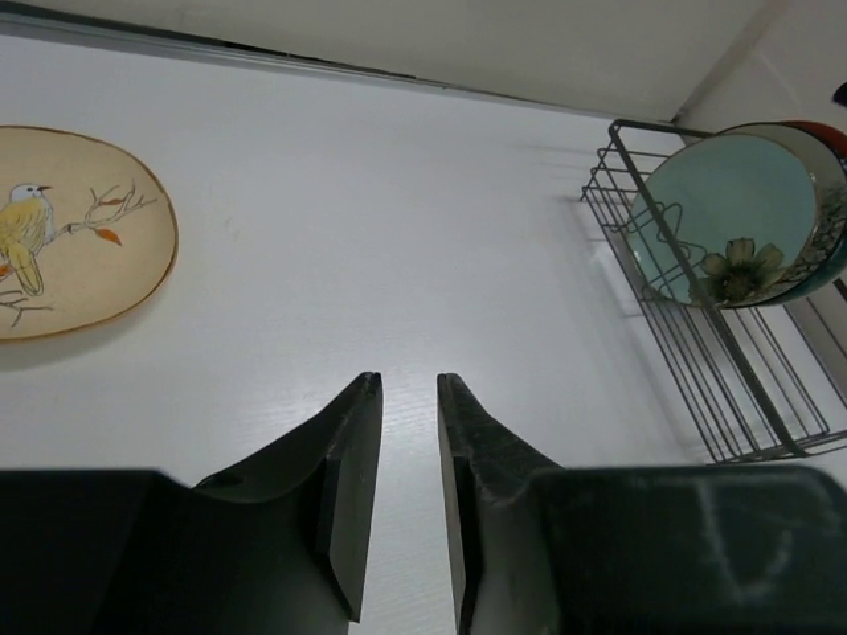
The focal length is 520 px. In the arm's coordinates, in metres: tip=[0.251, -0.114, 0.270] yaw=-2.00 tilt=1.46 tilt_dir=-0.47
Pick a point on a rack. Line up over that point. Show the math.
Rack: at (765, 410)
Spot straight below the gripper: (287, 538)
Error right in the picture ≈ 0.381 m
Error up in the picture ≈ 0.109 m
Picture right, in the arm's axes = (cos(yaw), sin(yaw)) = (cos(-2.00), sin(-2.00)) = (-0.416, -0.909)
Picture up, in the arm's axes = (-sin(yaw), cos(yaw)) = (0.909, -0.416)
Move = error right · picture right + error up · picture up = 0.381 · (-0.416, -0.909) + 0.109 · (0.909, -0.416) = (-0.059, -0.392) m
Goal = tip + move = (0.251, -0.114) + (-0.059, -0.392) = (0.192, -0.506) m
Length of the move = √((-0.059)² + (-0.392)²) = 0.396 m
Lined up to begin with (within 0.02 m)? 0.396 ≥ 0.02, so no
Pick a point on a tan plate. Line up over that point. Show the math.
Tan plate: at (89, 237)
Spot straight below the gripper: (287, 538)
Error right in the picture ≈ -0.184 m
Error up in the picture ≈ 0.206 m
Picture right, in the arm's axes = (cos(yaw), sin(yaw)) = (cos(-2.00), sin(-2.00)) = (-0.416, -0.909)
Picture up, in the arm's axes = (-sin(yaw), cos(yaw)) = (0.909, -0.416)
Move = error right · picture right + error up · picture up = -0.184 · (-0.416, -0.909) + 0.206 · (0.909, -0.416) = (0.264, 0.082) m
Goal = tip + move = (0.251, -0.114) + (0.264, 0.082) = (0.515, -0.032) m
Length of the move = √(0.264² + 0.082²) = 0.276 m
Lined up to begin with (within 0.02 m)? 0.276 ≥ 0.02, so no
